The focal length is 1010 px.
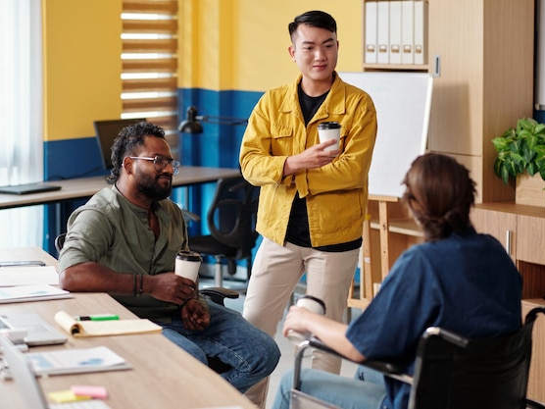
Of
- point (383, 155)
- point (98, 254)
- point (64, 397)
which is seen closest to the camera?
point (64, 397)

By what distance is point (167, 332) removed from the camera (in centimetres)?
346

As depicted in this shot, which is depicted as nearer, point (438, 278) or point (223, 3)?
point (438, 278)

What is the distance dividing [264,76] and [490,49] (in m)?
2.25

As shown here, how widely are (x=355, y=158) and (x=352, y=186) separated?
0.11 meters

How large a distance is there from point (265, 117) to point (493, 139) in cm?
152

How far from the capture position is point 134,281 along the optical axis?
3419 mm

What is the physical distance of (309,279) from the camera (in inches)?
159

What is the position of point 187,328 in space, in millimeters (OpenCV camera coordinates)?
(-301, 438, 3579)

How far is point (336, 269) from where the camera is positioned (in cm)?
397

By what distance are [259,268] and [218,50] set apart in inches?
132

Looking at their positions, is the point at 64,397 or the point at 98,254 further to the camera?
the point at 98,254

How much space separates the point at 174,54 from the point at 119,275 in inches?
161

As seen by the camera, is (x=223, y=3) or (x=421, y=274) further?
(x=223, y=3)

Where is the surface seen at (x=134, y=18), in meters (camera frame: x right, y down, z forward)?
(-0.95, -1.29, 6.99)

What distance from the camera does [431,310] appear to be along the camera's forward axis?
2587 mm

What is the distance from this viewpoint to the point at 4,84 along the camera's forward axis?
6245 millimetres

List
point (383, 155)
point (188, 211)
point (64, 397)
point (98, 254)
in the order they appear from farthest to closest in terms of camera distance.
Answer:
point (188, 211) → point (383, 155) → point (98, 254) → point (64, 397)

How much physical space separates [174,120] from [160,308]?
3.95 meters

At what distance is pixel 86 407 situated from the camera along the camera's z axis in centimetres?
233

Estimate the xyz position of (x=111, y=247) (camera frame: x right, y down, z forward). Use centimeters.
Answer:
(-56, 15, 353)

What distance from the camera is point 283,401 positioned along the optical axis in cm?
304

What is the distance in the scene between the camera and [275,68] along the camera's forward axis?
22.8 ft
